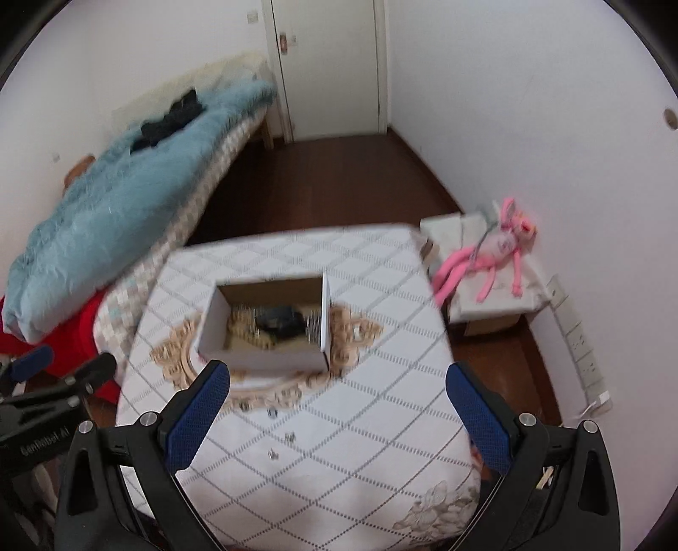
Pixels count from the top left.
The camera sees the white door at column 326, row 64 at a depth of 151.9 cm.
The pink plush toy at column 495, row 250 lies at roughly 71.9 cm from the camera.
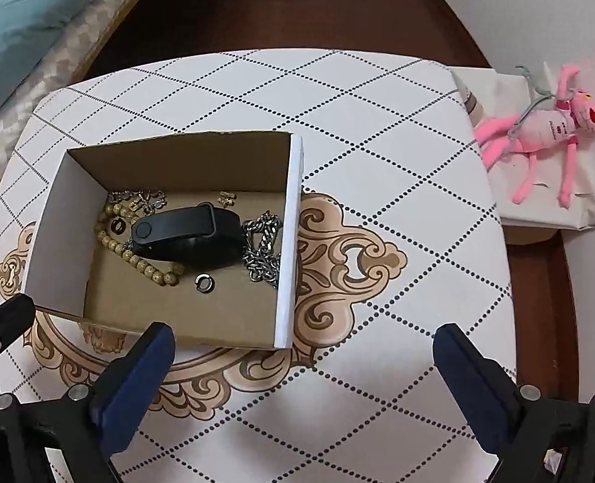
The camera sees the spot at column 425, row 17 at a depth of 102.0 cm.
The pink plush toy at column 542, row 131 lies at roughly 48.2 cm from the camera.
